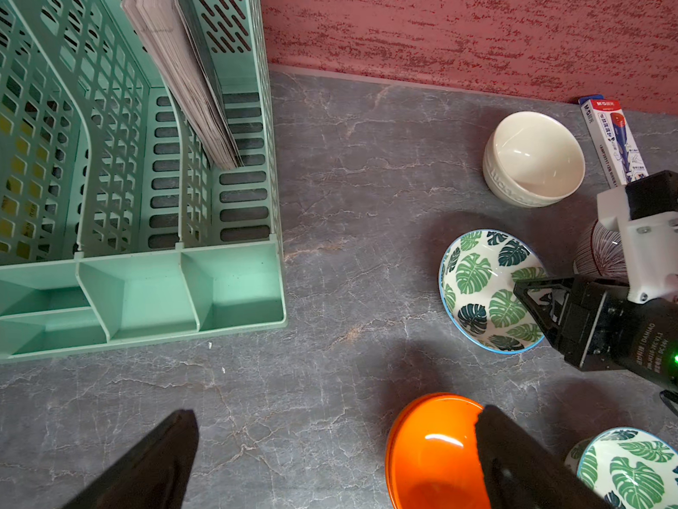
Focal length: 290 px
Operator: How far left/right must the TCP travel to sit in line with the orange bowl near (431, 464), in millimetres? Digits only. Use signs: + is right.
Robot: 92
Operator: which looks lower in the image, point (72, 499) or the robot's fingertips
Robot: Point (72, 499).
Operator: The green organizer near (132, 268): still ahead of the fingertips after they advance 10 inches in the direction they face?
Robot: No.
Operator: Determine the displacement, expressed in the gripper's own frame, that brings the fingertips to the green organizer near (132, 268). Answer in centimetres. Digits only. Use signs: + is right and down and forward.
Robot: (-18.7, 4.3, 17.3)
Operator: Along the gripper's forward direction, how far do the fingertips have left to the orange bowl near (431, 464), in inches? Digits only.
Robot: 4.0
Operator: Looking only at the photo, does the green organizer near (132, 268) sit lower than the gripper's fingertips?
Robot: No.
